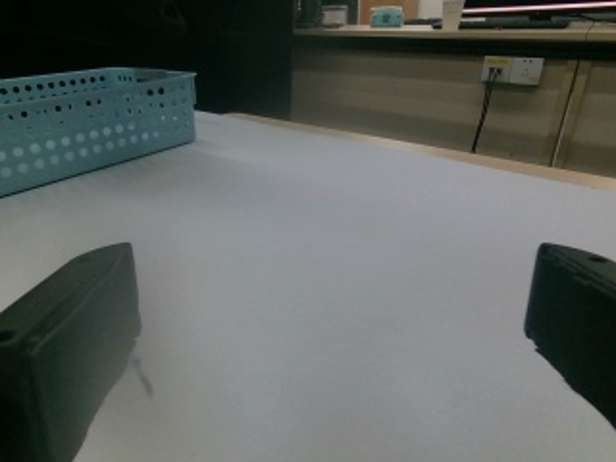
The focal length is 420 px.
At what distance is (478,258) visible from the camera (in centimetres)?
28.5

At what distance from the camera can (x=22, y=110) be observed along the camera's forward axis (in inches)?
14.65

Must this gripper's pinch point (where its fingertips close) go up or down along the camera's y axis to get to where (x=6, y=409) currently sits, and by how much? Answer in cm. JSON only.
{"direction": "down", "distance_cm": 1.8}

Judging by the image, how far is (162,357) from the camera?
210 millimetres

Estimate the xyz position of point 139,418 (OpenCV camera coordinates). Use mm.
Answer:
(-73, 82, 179)

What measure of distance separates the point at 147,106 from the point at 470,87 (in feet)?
4.05

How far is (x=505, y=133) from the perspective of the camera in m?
1.42

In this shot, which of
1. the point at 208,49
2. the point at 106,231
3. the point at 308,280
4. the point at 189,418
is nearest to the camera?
the point at 189,418

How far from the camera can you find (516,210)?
1.140ft

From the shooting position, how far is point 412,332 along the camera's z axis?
8.83 inches

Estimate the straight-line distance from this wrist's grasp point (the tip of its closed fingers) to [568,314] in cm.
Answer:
5.6

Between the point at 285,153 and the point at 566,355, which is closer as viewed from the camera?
the point at 566,355

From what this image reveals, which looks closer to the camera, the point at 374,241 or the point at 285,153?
the point at 374,241

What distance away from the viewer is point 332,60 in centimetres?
164.0

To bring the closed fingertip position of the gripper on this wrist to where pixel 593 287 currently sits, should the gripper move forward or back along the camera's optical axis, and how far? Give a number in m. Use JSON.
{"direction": "back", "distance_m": 0.039}

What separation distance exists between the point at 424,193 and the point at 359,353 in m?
0.21

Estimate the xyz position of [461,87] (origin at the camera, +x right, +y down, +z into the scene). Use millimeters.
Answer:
(517, -486, 1429)

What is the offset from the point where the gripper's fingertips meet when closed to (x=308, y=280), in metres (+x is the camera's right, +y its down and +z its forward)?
(-0.005, 0.025, 0.155)

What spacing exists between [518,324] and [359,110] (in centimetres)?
153.4

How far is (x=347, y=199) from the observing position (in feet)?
1.23

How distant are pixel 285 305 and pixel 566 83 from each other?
54.34 inches

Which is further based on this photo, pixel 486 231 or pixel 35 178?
pixel 35 178

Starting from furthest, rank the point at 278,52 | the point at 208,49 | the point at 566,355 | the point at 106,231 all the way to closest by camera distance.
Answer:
the point at 278,52 → the point at 208,49 → the point at 106,231 → the point at 566,355

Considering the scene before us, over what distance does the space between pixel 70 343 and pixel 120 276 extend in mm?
21

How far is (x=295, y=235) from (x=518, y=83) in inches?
51.34

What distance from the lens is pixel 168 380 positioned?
7.77 inches

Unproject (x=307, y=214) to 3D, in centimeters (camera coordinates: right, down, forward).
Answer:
(-0.1, -1.4, 34.8)
